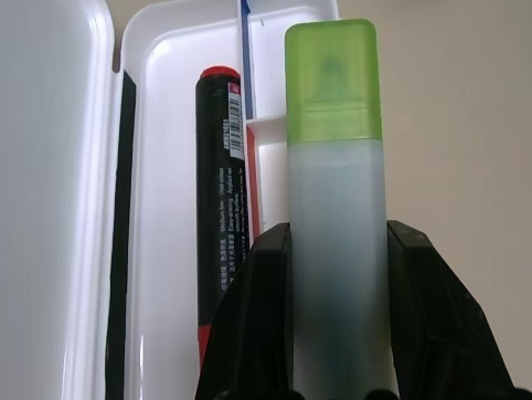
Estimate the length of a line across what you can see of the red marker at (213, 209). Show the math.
Physical span ≈ 1.7 cm
Opposite edges: (196, 210), (246, 209)
Apparent span = sqrt((246 - 196)^2 + (210 - 209)^2) = 50 px
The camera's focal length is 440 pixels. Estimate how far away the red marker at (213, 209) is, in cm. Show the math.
Distance from the camera = focal length * physical span / apparent span = 440 * 1.7 / 50 = 15.0 cm
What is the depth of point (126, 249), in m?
0.149
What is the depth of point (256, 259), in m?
0.097
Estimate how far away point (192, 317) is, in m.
0.138
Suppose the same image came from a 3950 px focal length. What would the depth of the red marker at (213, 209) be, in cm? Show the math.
Distance from the camera = focal length * physical span / apparent span = 3950 * 1.7 / 50 = 134.3 cm
